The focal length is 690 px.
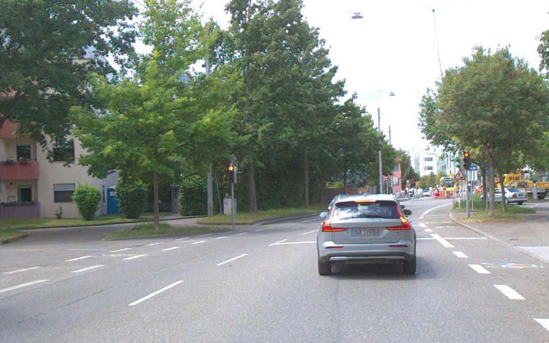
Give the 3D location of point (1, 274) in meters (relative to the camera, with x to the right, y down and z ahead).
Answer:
(-6.57, 2.39, 17.13)

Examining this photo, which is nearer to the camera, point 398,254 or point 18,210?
point 398,254

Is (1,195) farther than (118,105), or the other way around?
(1,195)

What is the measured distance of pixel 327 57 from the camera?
181 feet

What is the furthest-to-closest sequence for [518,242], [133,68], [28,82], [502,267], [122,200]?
[122,200]
[133,68]
[28,82]
[518,242]
[502,267]

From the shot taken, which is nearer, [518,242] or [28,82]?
[518,242]

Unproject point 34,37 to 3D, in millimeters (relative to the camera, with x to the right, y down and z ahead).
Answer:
(-11291, -6033, 33733)

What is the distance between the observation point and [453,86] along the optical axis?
30.2 meters

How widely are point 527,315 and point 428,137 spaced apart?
40.9 meters

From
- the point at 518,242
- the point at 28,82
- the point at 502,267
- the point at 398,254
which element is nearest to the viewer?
the point at 398,254

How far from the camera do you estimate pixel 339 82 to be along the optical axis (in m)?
57.3

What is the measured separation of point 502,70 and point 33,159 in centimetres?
3389

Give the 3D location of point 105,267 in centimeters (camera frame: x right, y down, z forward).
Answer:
(-425, 232, 1770)

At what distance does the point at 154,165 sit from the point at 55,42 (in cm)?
920

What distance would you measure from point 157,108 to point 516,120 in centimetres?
1590

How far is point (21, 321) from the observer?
371 inches

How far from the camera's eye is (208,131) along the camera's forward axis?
31.9m

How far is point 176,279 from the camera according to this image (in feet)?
45.5

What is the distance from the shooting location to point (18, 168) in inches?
1903

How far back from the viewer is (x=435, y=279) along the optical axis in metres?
12.0

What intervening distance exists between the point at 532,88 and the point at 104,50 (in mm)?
20555

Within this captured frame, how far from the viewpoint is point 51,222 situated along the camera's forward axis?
152 feet

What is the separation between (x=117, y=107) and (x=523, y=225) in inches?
716
